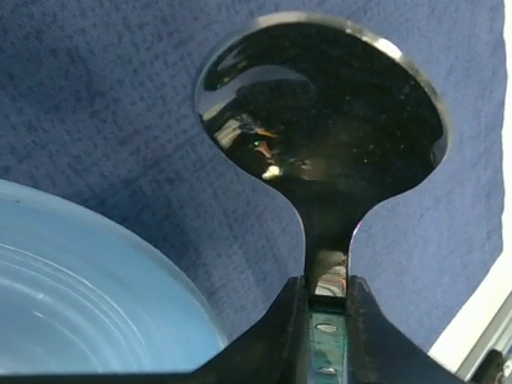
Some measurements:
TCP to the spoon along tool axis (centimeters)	1
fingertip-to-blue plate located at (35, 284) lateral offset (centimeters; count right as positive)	-7
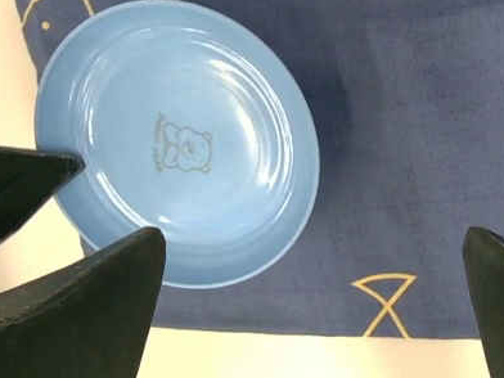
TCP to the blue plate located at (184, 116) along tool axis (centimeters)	18
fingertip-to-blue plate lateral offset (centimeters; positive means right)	-10
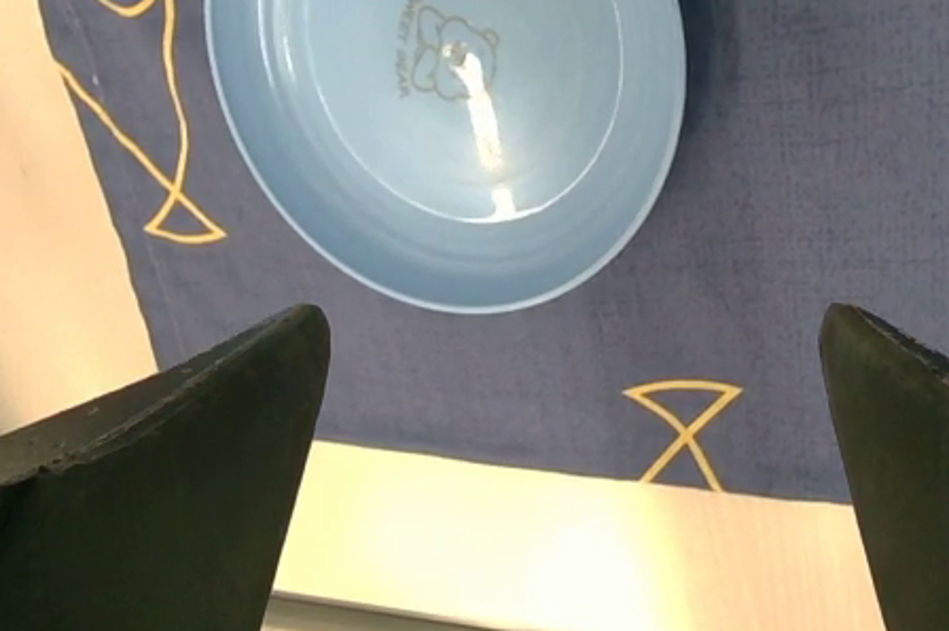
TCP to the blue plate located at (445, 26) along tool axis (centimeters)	18
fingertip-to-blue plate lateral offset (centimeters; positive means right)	-5
